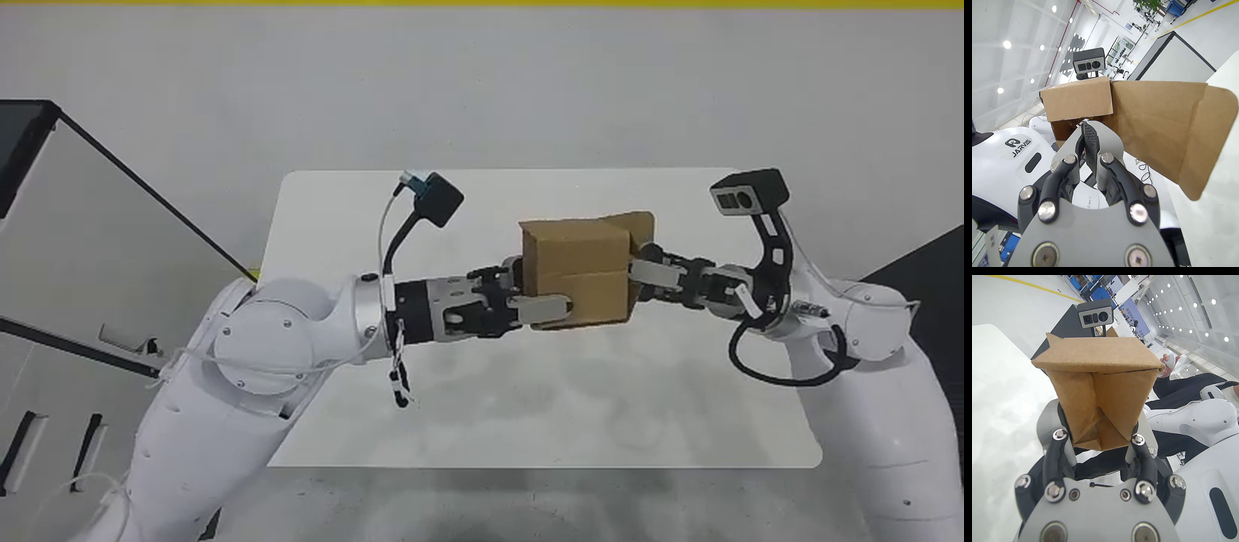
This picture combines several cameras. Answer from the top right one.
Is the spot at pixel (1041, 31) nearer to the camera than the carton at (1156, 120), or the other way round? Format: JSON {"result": "carton at (1156, 120)"}
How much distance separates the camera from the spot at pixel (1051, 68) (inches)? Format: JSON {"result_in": 259.5}
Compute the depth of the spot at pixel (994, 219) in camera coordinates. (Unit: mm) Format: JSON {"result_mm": 252}
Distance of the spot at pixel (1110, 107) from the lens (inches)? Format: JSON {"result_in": 5.6}
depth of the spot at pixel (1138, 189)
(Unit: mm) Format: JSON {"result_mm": 70}
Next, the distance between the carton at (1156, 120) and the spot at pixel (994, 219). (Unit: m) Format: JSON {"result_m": 0.396}
